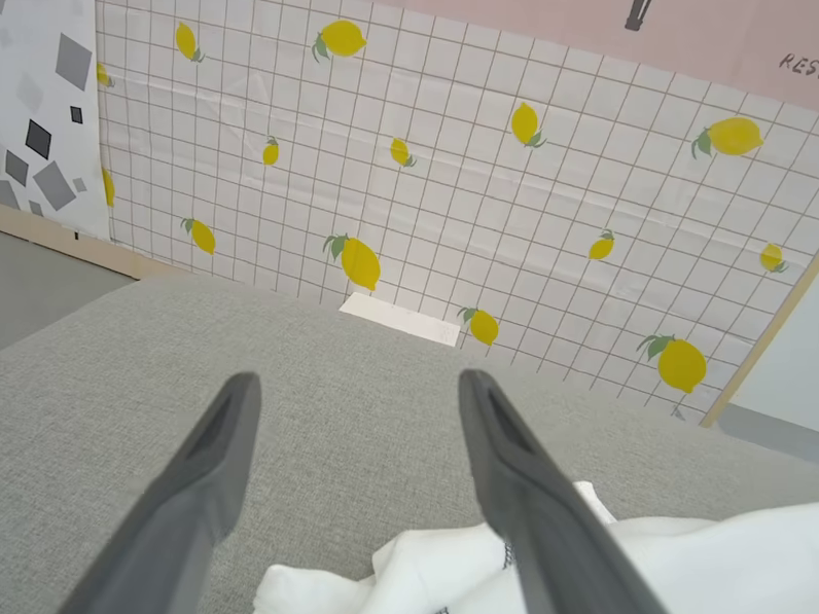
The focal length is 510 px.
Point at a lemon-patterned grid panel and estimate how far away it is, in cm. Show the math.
Location: (455, 174)
Opposite edges: (96, 89), (799, 278)
Apparent size = sqrt((799 - 96)**2 + (278 - 89)**2) = 728 px
Real size ~ 121.3 cm
Depth = focal length * real size / apparent size = 510 * 121.3 / 728 = 85.0 cm
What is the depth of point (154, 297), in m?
0.443
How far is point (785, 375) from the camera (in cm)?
93.6
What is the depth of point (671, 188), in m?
0.727
